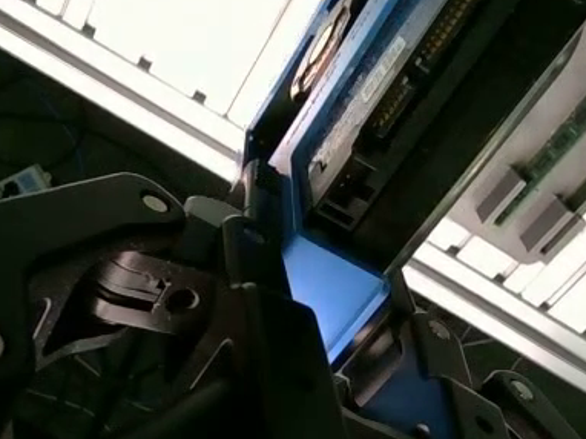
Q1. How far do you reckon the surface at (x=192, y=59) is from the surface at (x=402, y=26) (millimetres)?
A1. roughly 269 millimetres

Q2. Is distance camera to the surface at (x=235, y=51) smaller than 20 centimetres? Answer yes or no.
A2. No

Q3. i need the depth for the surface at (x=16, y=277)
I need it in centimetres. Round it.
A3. Roughly 8 centimetres from the viewpoint.

